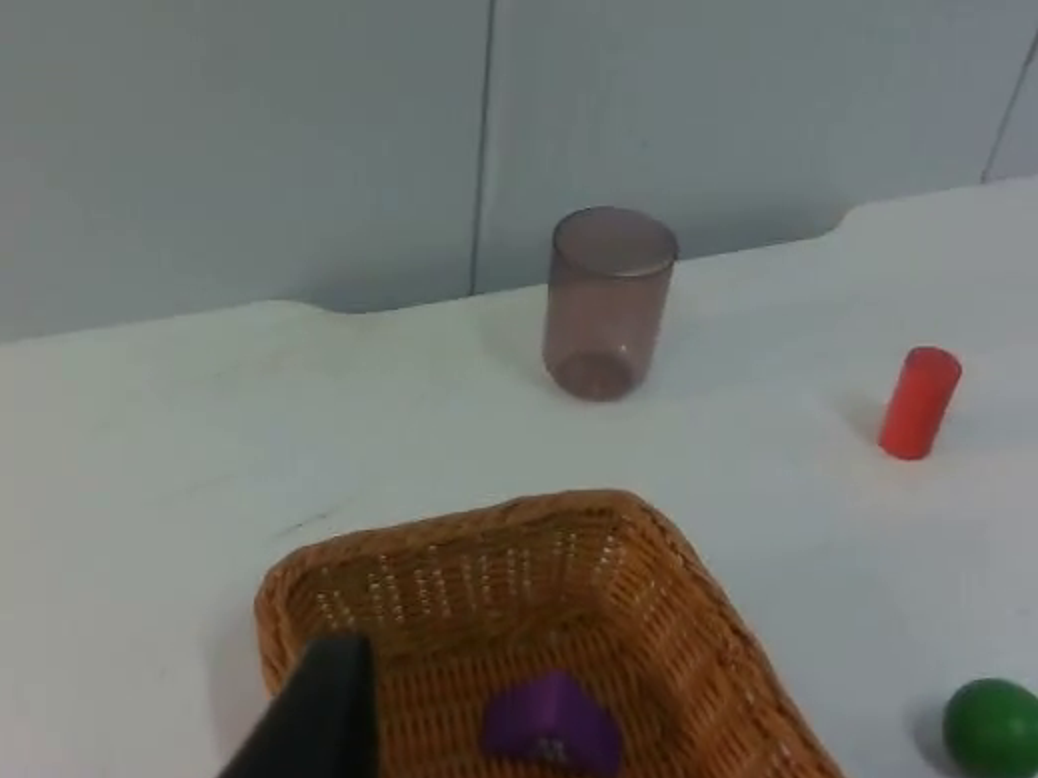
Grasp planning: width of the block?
4.2 centimeters
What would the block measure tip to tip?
6.1 centimeters
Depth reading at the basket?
57.1 centimeters
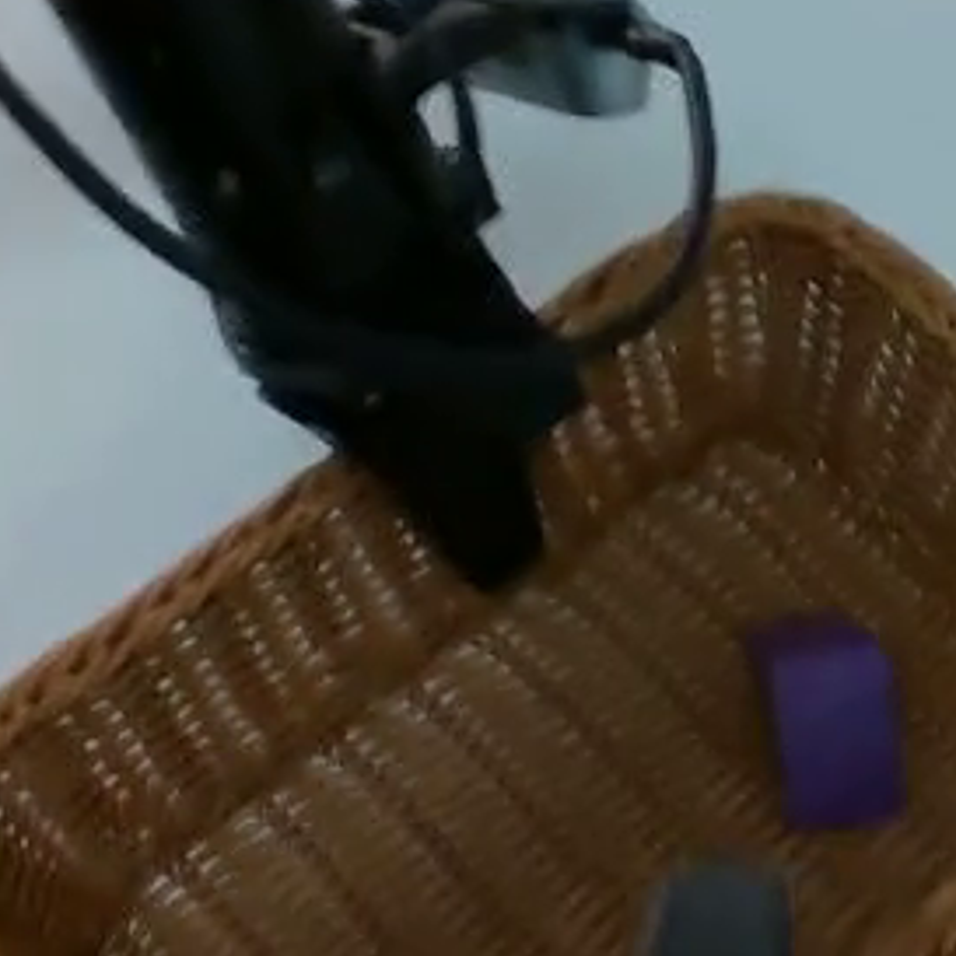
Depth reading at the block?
54.4 centimeters
